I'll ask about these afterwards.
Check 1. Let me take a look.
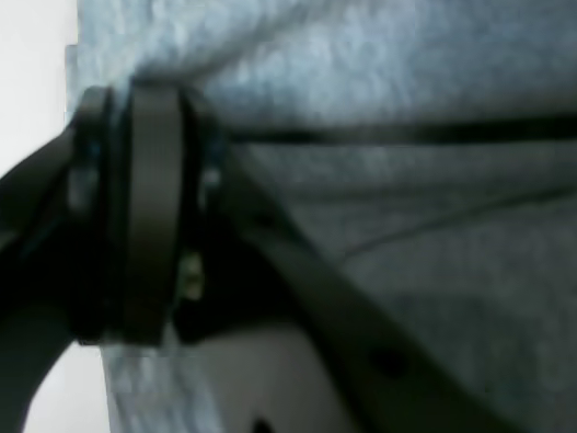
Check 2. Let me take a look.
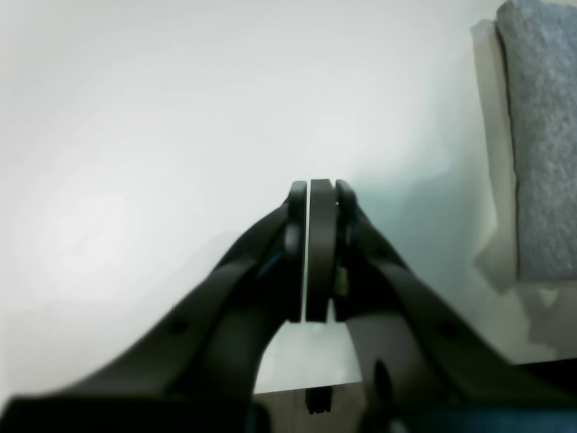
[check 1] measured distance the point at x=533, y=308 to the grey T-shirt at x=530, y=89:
0.05 meters.
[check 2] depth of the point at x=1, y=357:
0.18 meters.
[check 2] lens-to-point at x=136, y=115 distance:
0.18 meters.
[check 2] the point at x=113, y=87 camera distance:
0.18 meters.
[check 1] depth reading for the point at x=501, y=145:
0.16 meters.
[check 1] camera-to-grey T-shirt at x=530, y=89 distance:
0.16 meters.
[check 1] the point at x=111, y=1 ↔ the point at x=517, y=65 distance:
0.10 meters.
